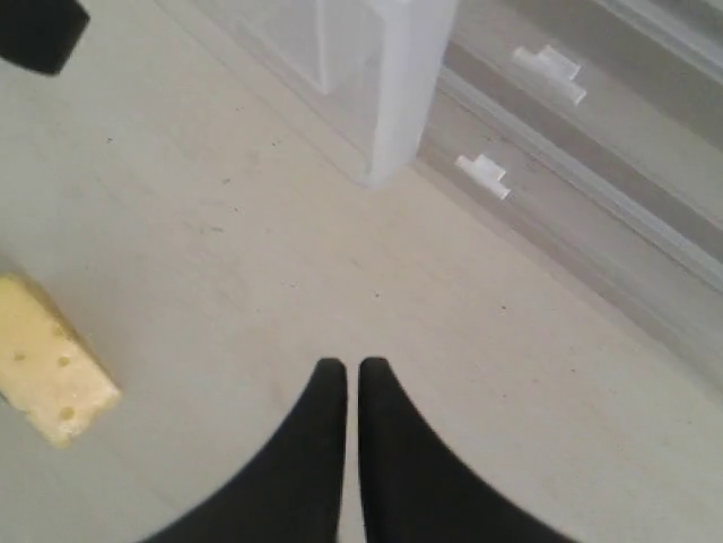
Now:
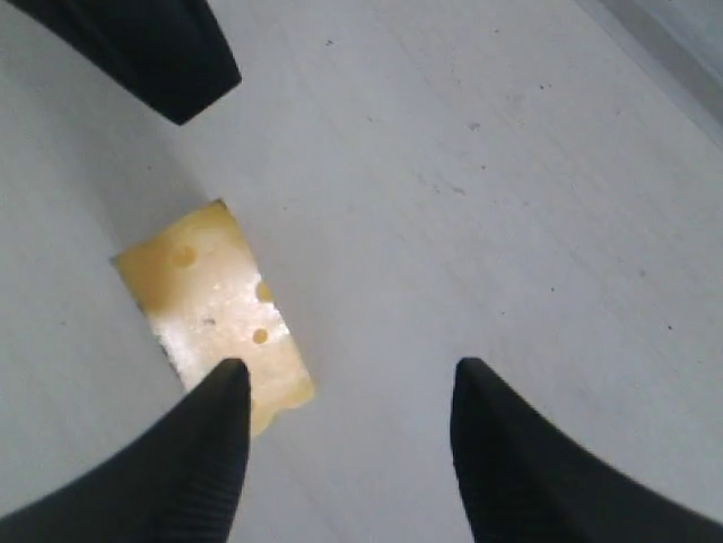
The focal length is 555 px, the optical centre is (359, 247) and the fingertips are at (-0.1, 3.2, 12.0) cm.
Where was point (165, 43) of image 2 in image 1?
out of view
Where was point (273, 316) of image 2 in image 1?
[70, 345]
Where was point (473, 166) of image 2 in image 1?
[228, 210]
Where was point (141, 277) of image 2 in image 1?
out of view
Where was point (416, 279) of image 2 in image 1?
[192, 300]
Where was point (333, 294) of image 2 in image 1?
[131, 323]
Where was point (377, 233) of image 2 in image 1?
[160, 272]
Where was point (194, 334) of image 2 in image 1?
[10, 369]
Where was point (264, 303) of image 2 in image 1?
[60, 338]
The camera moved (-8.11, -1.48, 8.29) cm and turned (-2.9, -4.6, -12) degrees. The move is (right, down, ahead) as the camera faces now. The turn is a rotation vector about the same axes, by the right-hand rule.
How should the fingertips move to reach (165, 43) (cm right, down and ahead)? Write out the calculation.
In image 1: out of view, so can't triangulate
Estimated depth ≈ 12.5 cm
Right of the camera = (x − centre x) × depth / focal length = (165 − 359) × 12.5 / 555 = -4.4 cm
Down from the camera = (y − centre y) × depth / focal length = (43 − 247) × 12.5 / 555 = -4.6 cm
From the fingertips = (right, down, depth) − fingertips = (-4.4, -4.6, 12.5) − (-0.1, 3.2, 12.0) = (-4.3, -7.8, 0.5) cm
Would the fingertips close on that exact spot? no
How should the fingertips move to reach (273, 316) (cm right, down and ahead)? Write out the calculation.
In image 1: (70, 345)
Lens distortion: small
With the camera's turn undone = (70, 345) rotated by (2.9, 4.6, 12) degrees = (115, 258)
Parallax in x = 115 − 273 = -158 px
Pixels from centre = 115 − 359 = -244 px
Depth = (focal length × move right − pixels from centre × move ahead) / parallax = (555 × (-8.11) − (-244) × 8.29) / (-158) = (-4501.05 − (-2022.76)) / (-158) = -2478.29 / (-158) = 15.7 cm
Right of the camera = (x − centre x) × depth / focal length = (273 − 359) × 15.7 / 555 = -2.4 cm
Down from the camera = (y − centre y) × depth / focal length = (316 − 247) × 15.7 / 555 = 2.0 cm
From the fingertips = (right, down, depth) − fingertips = (-2.4, 2.0, 15.7) − (-0.1, 3.2, 12.0) = (-2.3, -1.2, 3.7) cm
Would the fingertips close on that exact spot? no
